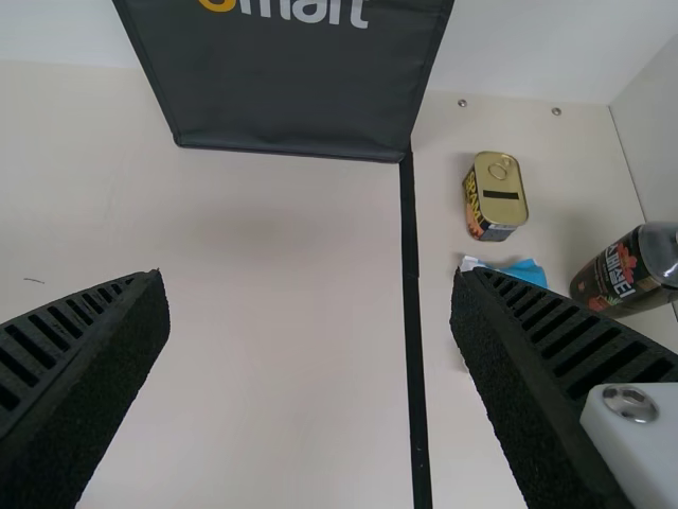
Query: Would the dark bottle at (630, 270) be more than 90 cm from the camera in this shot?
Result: No.
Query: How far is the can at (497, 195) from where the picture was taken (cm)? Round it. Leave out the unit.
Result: 47
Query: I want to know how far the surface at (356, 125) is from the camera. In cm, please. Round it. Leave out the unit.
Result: 49
